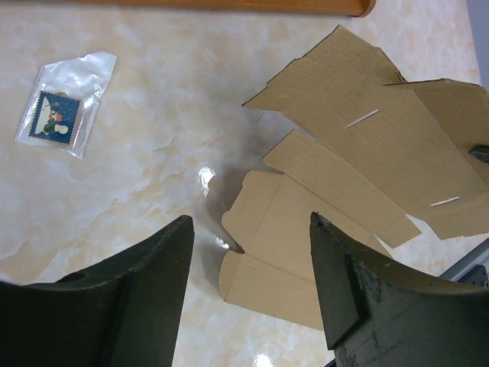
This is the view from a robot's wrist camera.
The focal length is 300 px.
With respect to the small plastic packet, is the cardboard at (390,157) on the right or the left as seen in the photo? right
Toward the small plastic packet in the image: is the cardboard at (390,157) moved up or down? up
